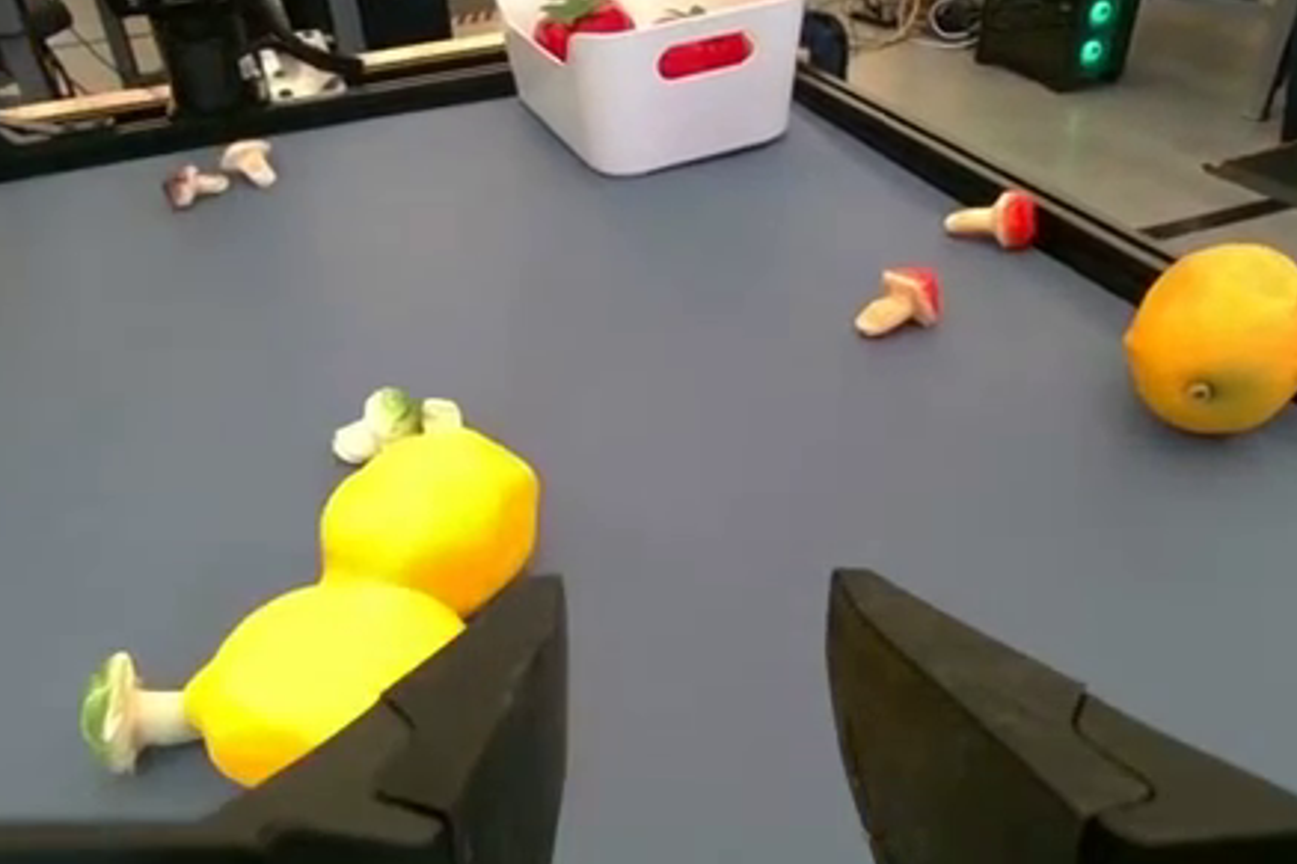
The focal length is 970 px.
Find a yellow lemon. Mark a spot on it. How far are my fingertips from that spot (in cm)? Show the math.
Where the fingertips would meet: pixel (690, 619), depth ~ 10.9 cm
Yellow lemon: pixel (1224, 339), depth ~ 29.9 cm
Ahead = object depth - fingertip depth = 29.9 - 10.9 = 19.0 cm
Right of the fingertips ~ 18.5 cm
Down from the fingertips ~ -5.4 cm
Distance = sqrt(ahead**2 + right**2 + down**2) = sqrt(19.0**2 + 18.5**2 + (-5.4)**2) = 27.1 cm
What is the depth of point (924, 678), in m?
0.080
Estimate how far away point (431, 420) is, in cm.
33.1
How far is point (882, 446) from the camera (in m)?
0.335
